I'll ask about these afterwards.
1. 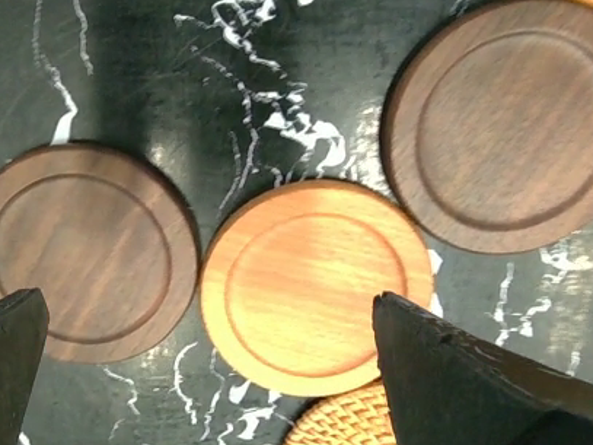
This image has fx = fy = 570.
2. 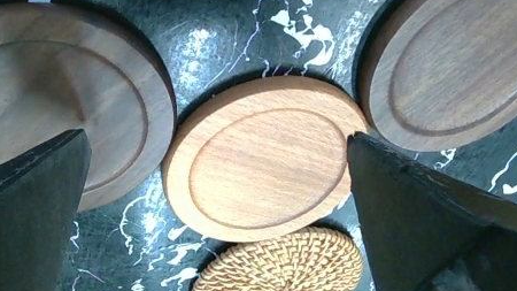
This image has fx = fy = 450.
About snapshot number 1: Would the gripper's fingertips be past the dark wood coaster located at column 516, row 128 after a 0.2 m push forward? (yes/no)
yes
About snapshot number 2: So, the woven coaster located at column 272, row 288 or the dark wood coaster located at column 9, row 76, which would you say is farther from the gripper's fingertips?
the woven coaster
